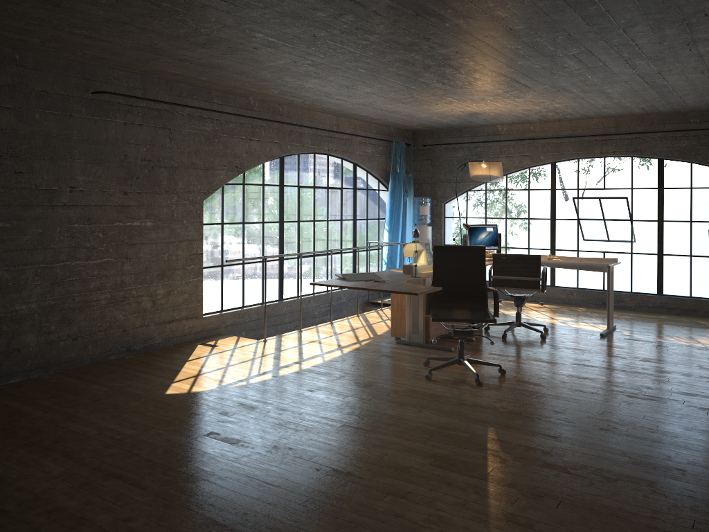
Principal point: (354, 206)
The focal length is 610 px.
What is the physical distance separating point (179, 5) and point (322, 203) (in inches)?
1428

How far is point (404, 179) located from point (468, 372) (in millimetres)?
4560

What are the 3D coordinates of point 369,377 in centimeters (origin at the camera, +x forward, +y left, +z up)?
(477, -12, -134)

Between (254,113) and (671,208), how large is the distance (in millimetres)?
16222

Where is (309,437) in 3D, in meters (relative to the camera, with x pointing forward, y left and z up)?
(3.54, 0.26, -1.34)

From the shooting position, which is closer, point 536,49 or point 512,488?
point 512,488

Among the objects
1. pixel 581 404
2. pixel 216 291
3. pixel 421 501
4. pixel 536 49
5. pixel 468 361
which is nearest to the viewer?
pixel 421 501

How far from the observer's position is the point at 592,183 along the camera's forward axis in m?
21.7

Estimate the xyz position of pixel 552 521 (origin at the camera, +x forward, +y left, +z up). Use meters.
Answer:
(2.61, -0.85, -1.35)

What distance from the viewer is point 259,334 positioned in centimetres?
684

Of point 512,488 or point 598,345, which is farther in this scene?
point 598,345

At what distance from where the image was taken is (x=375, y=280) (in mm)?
4875

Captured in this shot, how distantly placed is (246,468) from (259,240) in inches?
1406

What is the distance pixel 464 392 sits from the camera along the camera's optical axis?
4.41m

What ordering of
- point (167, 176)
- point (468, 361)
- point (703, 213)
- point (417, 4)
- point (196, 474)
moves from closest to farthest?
point (196, 474)
point (417, 4)
point (468, 361)
point (167, 176)
point (703, 213)

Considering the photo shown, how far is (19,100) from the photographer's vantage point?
15.2ft

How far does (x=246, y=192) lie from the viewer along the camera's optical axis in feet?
110

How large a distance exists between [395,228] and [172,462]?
6.00 metres

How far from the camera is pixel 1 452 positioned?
3305 millimetres

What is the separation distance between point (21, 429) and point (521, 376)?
3.51 m

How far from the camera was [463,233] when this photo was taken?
35.5 m

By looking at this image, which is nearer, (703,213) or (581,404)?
(581,404)

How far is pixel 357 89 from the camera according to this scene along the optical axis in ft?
20.3
